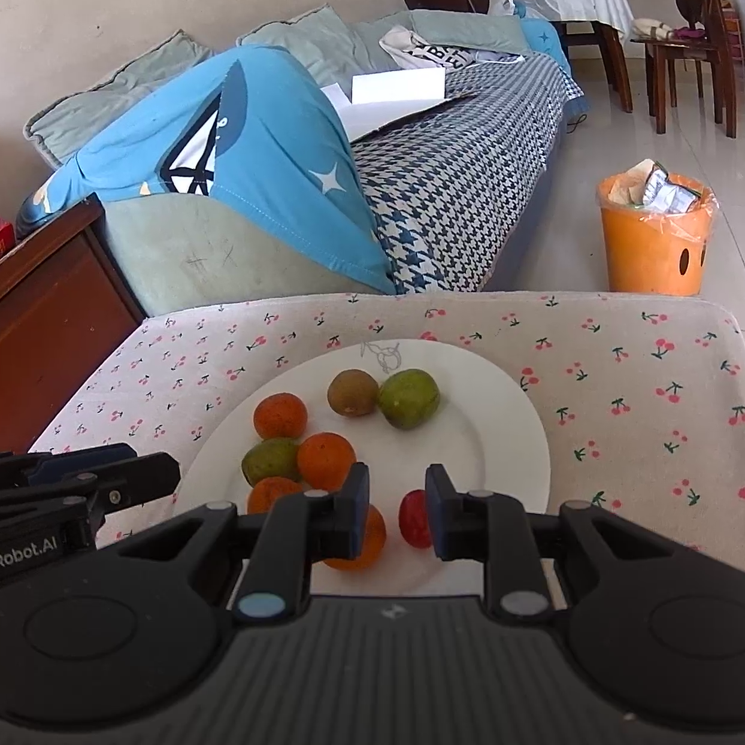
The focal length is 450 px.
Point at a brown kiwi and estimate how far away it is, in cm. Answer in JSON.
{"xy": [353, 391], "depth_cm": 24.9}
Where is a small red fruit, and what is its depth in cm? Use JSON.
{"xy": [413, 516], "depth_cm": 18.2}
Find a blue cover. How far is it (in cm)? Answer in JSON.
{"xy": [243, 130], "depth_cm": 28.2}
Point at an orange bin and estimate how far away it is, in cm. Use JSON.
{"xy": [656, 254], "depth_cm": 55.0}
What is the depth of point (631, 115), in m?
1.700
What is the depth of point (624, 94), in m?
1.726
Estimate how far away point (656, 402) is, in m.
0.207
